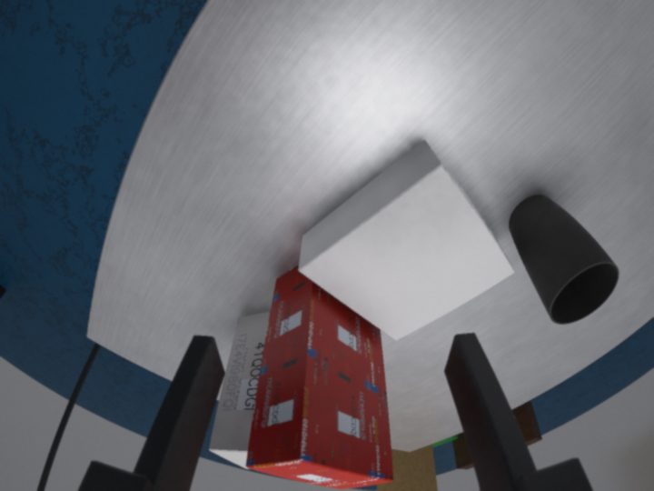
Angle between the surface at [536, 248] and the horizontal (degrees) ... 87
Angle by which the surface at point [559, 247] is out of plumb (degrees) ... 1
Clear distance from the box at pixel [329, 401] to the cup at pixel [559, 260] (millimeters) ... 120
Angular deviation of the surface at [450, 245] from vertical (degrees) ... 90
